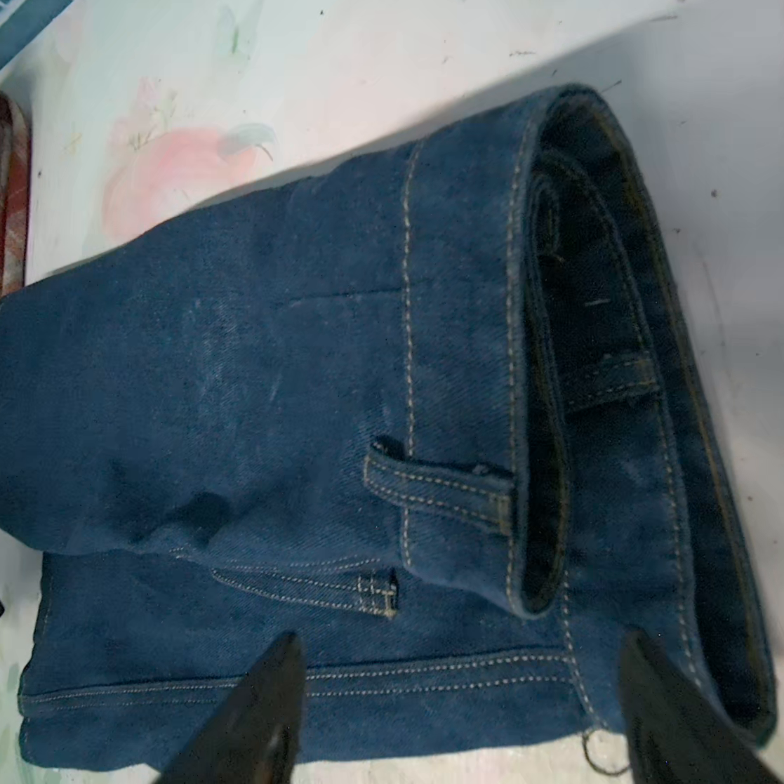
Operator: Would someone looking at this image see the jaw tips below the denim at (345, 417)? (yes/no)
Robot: Yes.
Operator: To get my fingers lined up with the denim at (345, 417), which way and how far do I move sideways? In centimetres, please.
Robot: About 3.7 centimetres left, I think.
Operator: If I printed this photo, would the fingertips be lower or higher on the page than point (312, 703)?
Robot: The fingertips are higher in the photo.
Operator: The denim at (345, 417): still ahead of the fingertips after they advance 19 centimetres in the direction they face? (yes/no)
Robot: No
